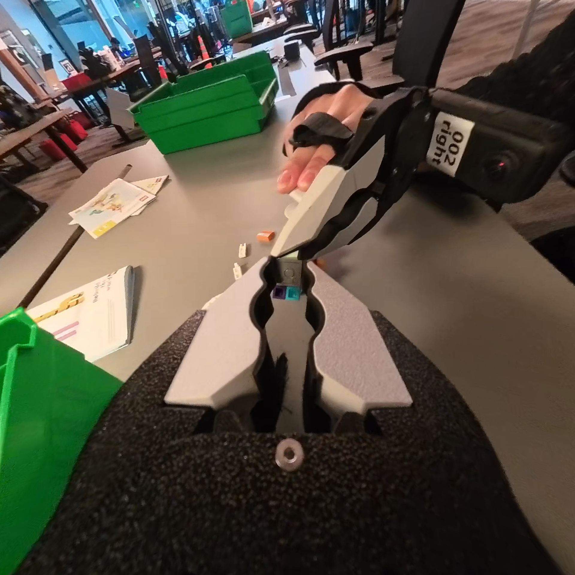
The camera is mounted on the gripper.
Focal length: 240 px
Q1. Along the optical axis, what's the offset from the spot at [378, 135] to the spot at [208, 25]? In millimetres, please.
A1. Roughly 4032mm

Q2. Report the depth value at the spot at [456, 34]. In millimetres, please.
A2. Roughly 3153mm

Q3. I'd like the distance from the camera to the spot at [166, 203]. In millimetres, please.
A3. Roughly 428mm

